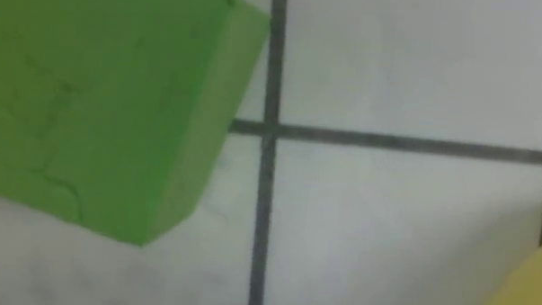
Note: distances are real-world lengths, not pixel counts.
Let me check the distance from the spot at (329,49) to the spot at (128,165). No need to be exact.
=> 0.05 m.
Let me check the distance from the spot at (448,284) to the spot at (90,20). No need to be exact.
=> 0.08 m.
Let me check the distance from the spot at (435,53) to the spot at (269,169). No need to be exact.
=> 0.04 m.
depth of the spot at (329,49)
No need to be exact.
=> 0.15 m.
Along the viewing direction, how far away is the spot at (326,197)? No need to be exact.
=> 0.15 m.
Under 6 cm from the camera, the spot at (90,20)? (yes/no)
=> No.
